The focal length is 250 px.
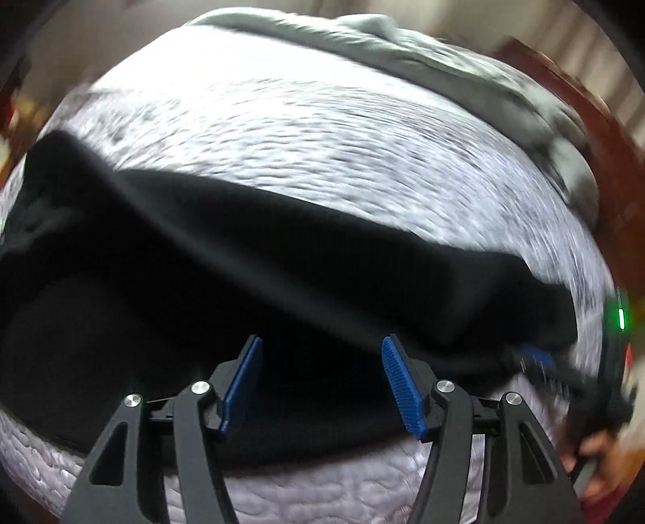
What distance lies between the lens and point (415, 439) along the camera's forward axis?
0.154 m

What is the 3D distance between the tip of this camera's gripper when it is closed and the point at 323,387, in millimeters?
50

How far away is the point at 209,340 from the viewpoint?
14.8cm

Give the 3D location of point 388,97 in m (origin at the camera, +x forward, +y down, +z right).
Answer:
(0.463, -0.418, 0.156)

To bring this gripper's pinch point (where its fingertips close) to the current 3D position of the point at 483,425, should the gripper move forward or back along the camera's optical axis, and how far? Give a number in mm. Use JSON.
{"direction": "back", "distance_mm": 71}

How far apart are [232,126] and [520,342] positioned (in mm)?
441

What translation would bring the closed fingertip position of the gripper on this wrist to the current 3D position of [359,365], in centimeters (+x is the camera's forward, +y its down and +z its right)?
(3.6, 3.1, 2.7)

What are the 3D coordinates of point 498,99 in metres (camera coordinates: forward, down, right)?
(0.508, -0.583, 0.591)

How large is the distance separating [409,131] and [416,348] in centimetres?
38.6

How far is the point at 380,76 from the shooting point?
1.885 ft

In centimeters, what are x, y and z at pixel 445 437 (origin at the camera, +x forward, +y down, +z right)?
(5.1, 4.5, 3.4)

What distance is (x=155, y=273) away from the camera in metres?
0.151

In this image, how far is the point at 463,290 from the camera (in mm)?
192

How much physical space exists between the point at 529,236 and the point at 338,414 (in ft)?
1.386

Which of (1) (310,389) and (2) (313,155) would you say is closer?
(1) (310,389)

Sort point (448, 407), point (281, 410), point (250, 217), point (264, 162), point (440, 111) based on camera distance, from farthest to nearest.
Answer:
1. point (440, 111)
2. point (264, 162)
3. point (250, 217)
4. point (281, 410)
5. point (448, 407)

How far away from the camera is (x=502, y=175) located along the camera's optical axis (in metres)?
0.400

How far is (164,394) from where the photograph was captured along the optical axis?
123 mm

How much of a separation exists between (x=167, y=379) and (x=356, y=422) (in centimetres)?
13.1

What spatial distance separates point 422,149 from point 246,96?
12.14 inches

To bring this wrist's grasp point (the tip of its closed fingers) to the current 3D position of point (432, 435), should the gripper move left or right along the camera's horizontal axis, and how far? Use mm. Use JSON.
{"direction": "right", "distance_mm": 34}

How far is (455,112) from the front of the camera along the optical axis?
1.784 ft

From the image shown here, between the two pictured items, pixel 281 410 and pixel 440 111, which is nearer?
pixel 281 410

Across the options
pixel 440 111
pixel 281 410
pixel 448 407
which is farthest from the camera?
pixel 440 111

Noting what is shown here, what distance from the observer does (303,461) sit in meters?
0.131
